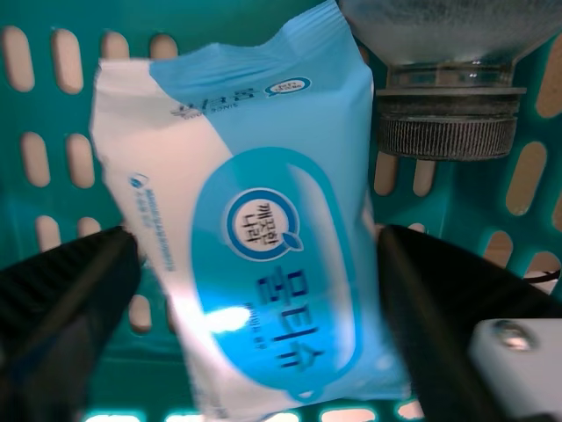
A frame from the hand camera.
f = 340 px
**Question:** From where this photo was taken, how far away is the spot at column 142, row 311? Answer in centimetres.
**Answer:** 16.2

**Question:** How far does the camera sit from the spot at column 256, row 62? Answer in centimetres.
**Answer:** 10.2

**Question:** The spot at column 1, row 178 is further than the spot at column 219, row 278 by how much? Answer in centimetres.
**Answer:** 4.3

